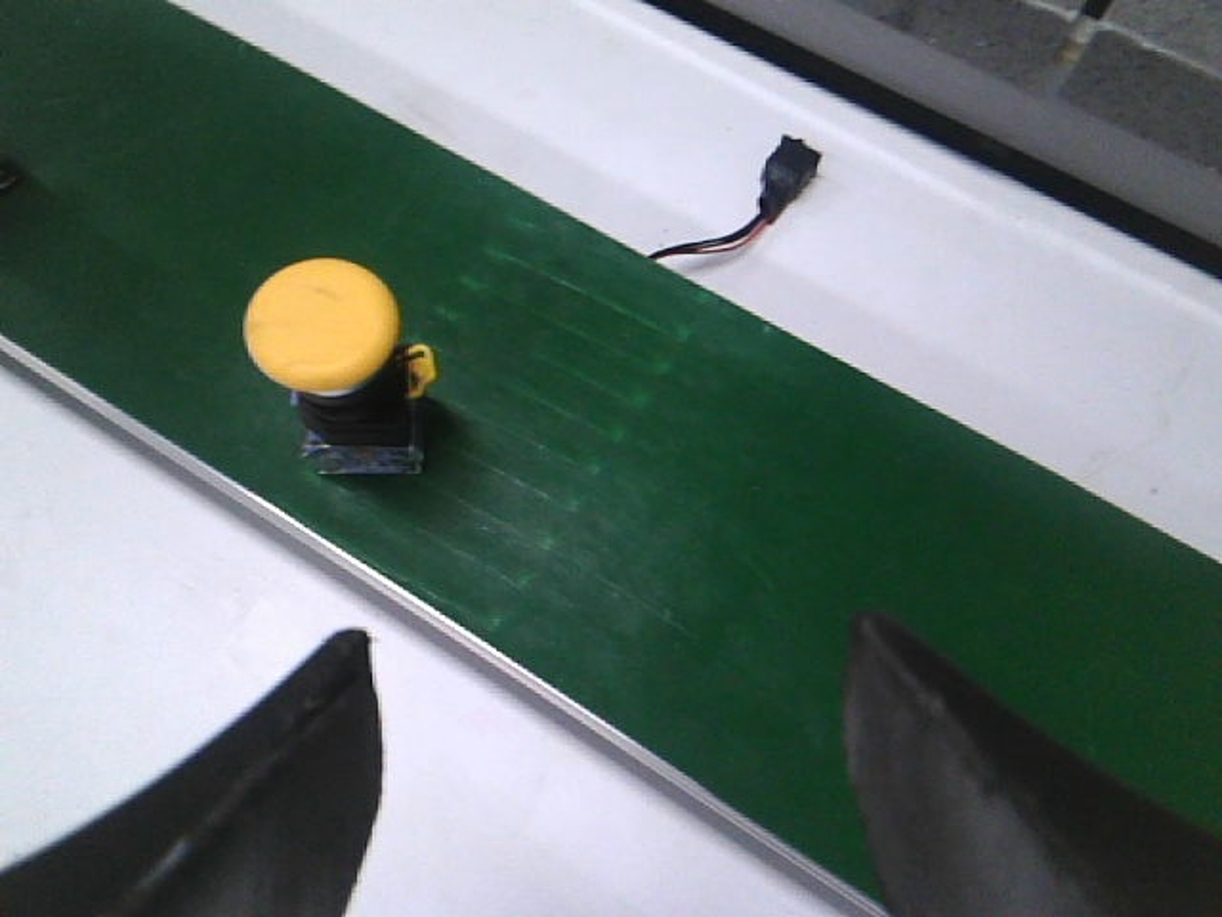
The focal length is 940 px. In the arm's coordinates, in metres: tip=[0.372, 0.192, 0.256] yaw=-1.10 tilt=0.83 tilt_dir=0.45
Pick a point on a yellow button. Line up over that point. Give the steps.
Yellow button: at (325, 314)
Going straight down, the gripper lands at: (612, 838)
Error right in the image ≈ -0.069 m
Error up in the image ≈ 0.106 m
Image right, in the arm's axes = (cos(yaw), sin(yaw)) = (cos(-1.10), sin(-1.10)) = (0.454, -0.891)
Image up, in the arm's axes = (-sin(yaw), cos(yaw)) = (0.891, 0.454)
Move = error right × image right + error up × image up = -0.069 × (0.454, -0.891) + 0.106 × (0.891, 0.454) = (0.063, 0.110) m
Goal = tip + move = (0.372, 0.192) + (0.063, 0.110) = (0.435, 0.302) m
Distance to move = √(0.063² + 0.110²) = 0.127 m
Already lined up (within 0.02 m)? 0.127 ≥ 0.02, so no
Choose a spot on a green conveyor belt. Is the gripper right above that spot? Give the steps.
Green conveyor belt: at (663, 501)
Going straight down, the gripper lands at: (612, 838)
Error right in the image ≈ 0.017 m
Error up in the image ≈ 0.093 m
Image right, in the arm's axes = (cos(yaw), sin(yaw)) = (cos(-1.10), sin(-1.10)) = (0.454, -0.891)
Image up, in the arm's axes = (-sin(yaw), cos(yaw)) = (0.891, 0.454)
Move = error right × image right + error up × image up = 0.017 × (0.454, -0.891) + 0.093 × (0.891, 0.454) = (0.091, 0.027) m
Goal = tip + move = (0.372, 0.192) + (0.091, 0.027) = (0.463, 0.219) m
Distance to move = √(0.091² + 0.027²) = 0.095 m
Lined up (within 0.02 m)? 0.095 ≥ 0.02, so no
